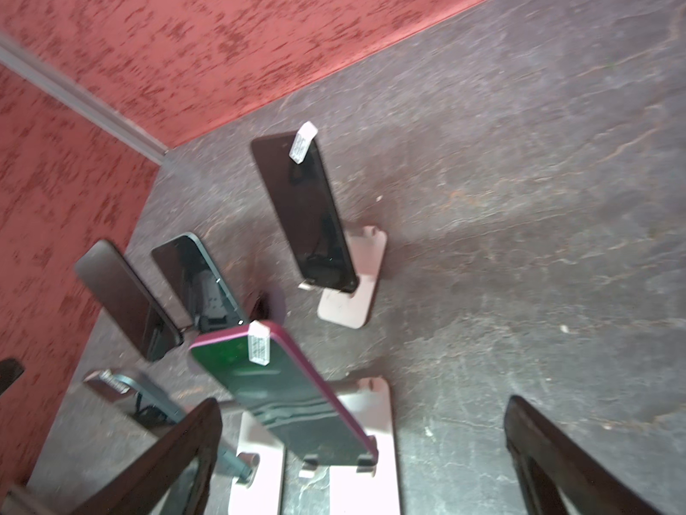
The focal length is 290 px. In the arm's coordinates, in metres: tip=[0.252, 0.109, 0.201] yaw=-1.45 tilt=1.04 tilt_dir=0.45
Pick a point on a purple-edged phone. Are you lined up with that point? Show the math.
Purple-edged phone: pixel (290, 392)
Where the gripper would land, going straight down: (470, 418)
Offset right in the image ≈ -0.081 m
Offset up in the image ≈ 0.012 m
Image right, in the arm's axes = (cos(yaw), sin(yaw)) = (cos(-1.45), sin(-1.45)) = (0.121, -0.993)
Image up, in the arm's axes = (-sin(yaw), cos(yaw)) = (0.993, 0.121)
Move = offset right × image right + offset up × image up = -0.081 × (0.121, -0.993) + 0.012 × (0.993, 0.121) = (0.002, 0.082) m
Goal = tip + move = (0.252, 0.109) + (0.002, 0.082) = (0.254, 0.191) m
Length of the move = √(0.002² + 0.082²) = 0.082 m
Lined up (within 0.02 m)? 0.082 ≥ 0.02, so no
